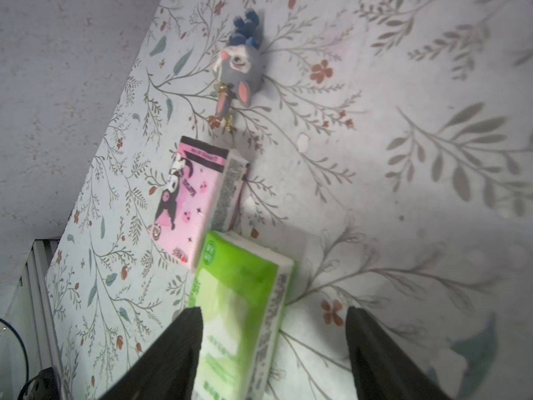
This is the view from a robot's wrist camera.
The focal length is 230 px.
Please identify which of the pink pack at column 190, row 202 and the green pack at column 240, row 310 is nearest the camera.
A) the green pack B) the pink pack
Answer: A
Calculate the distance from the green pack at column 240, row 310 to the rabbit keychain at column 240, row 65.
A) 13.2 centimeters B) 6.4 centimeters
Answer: A
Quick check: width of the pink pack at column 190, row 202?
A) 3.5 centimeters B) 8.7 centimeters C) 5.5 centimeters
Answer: C
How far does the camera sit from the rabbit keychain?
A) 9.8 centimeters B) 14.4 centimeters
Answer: B
